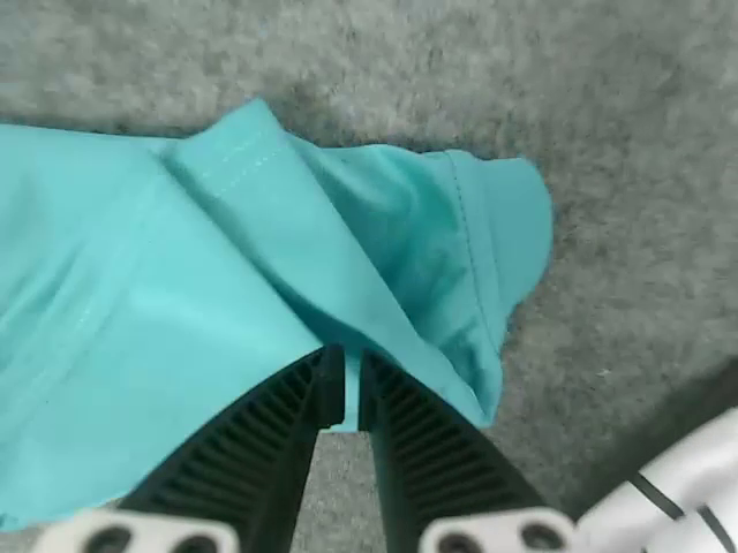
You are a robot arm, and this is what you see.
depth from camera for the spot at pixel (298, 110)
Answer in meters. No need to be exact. 0.18
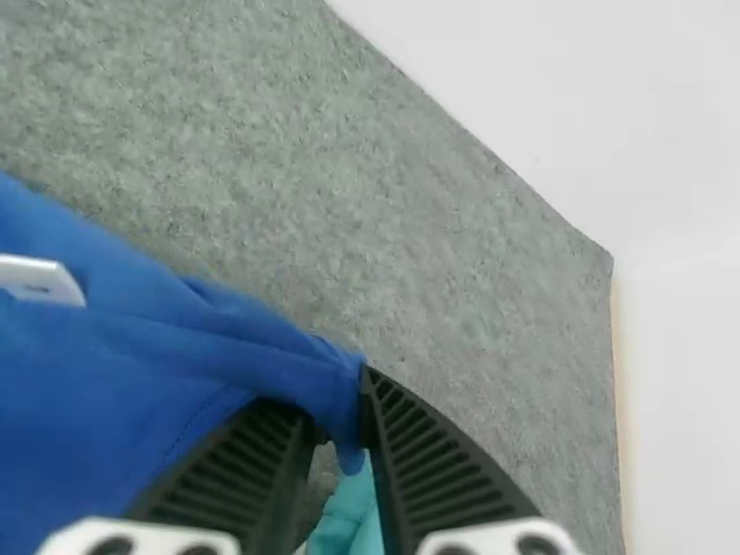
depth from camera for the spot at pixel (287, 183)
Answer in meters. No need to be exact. 0.29
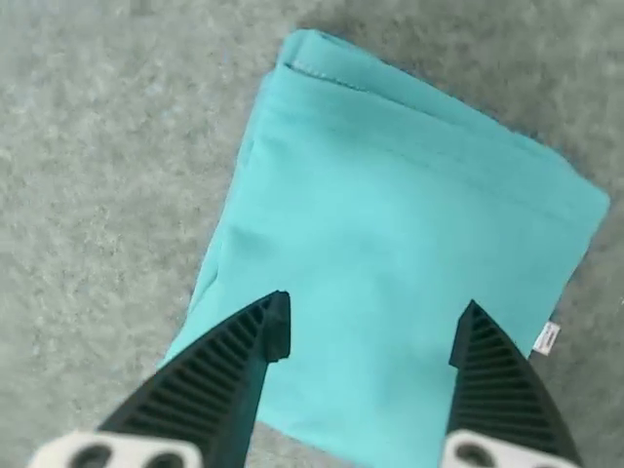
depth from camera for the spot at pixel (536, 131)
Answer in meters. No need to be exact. 0.19
